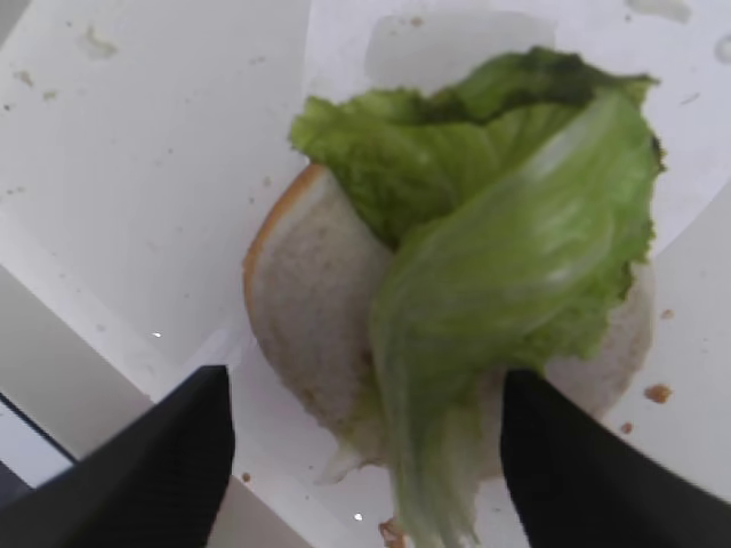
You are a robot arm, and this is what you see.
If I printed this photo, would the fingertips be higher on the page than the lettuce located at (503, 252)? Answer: no
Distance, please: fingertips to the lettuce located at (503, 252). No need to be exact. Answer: 2 inches
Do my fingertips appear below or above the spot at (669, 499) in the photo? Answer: above
